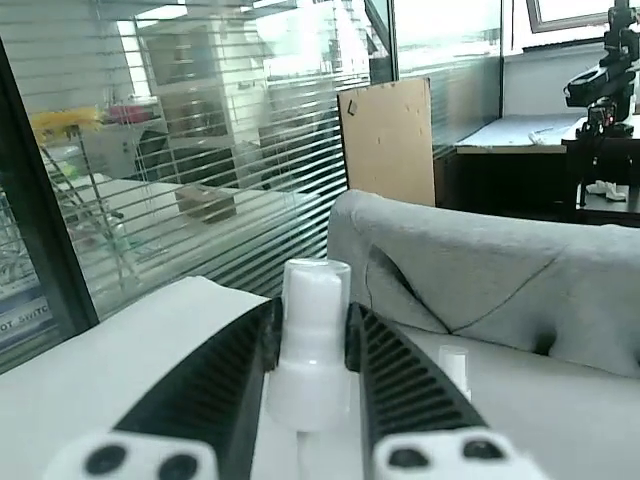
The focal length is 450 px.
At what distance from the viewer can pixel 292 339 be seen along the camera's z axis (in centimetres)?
13.0

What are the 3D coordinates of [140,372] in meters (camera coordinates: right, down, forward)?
(-0.226, 0.158, 0.542)

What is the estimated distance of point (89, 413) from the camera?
48.8cm

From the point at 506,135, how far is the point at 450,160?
21.2cm

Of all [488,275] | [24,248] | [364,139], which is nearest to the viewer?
[488,275]

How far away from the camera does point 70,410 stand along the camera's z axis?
1.631 ft

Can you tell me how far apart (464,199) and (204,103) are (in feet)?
3.733

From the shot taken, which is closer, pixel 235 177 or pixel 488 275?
pixel 488 275

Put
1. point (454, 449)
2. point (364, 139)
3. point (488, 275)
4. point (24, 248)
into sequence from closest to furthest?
point (454, 449) → point (488, 275) → point (24, 248) → point (364, 139)

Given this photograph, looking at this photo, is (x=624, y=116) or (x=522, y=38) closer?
(x=624, y=116)

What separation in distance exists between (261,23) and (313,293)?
841 mm

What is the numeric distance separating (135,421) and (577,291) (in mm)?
319

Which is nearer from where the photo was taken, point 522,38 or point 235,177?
point 235,177

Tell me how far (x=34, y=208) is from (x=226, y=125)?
349mm

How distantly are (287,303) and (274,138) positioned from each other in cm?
81.4

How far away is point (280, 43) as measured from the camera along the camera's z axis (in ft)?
2.912

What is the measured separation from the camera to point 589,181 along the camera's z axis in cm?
103.3

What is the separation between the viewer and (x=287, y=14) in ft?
2.927

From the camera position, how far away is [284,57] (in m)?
0.900

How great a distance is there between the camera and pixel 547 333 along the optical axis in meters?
0.396

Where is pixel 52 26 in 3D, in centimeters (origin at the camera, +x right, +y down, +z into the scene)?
(-35.1, -27.1, 56.9)

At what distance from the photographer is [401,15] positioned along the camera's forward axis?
1179 mm

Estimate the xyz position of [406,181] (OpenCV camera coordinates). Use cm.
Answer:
(21.5, -16.5, 126.2)
